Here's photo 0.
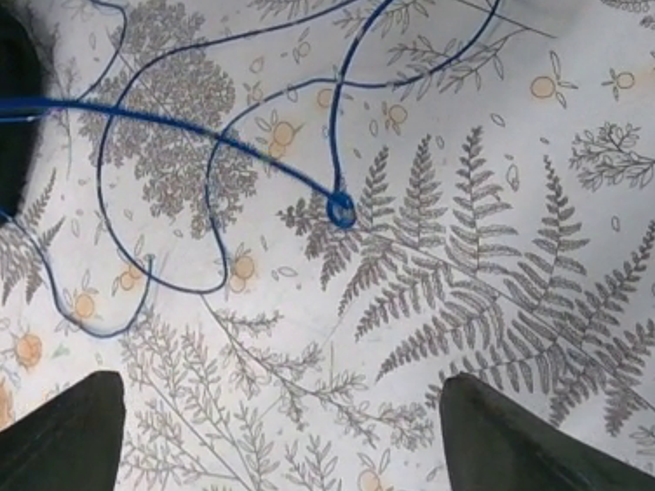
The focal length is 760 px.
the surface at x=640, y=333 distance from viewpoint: 252mm.
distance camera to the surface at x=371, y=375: 292mm.
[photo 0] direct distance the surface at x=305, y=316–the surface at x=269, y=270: 27mm.
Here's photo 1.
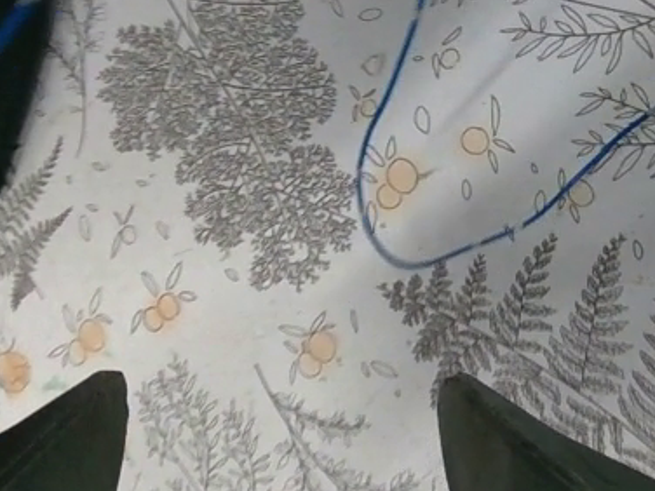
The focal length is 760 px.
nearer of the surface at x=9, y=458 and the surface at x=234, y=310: The surface at x=9, y=458.
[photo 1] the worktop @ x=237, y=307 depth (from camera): 257mm.
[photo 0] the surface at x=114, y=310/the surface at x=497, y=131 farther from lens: The surface at x=114, y=310.
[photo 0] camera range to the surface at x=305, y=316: 309mm.
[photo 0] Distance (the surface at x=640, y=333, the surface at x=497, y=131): 89mm.
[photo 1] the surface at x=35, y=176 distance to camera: 295mm.
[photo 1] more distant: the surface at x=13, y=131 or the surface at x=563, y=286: The surface at x=13, y=131.
